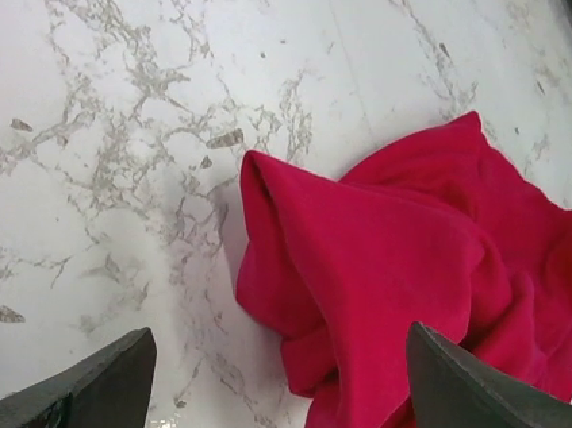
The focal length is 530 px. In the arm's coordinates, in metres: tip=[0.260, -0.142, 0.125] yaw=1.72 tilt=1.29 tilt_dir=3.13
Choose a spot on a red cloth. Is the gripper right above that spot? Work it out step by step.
Red cloth: pixel (433, 235)
Spot straight below the gripper: (159, 394)
Error right in the image ≈ 0.098 m
Error up in the image ≈ 0.068 m
Image right, in the arm's axes = (cos(yaw), sin(yaw)) = (cos(1.72), sin(1.72)) = (-0.149, 0.989)
Image up, in the arm's axes = (-sin(yaw), cos(yaw)) = (-0.989, -0.149)
Move = error right · image right + error up · image up = 0.098 · (-0.149, 0.989) + 0.068 · (-0.989, -0.149) = (-0.082, 0.087) m
New position = tip + move = (0.260, -0.142) + (-0.082, 0.087) = (0.178, -0.055) m
Distance to move = √((-0.082)² + 0.087²) = 0.120 m
Lined up (within 0.02 m)? 0.120 ≥ 0.02, so no
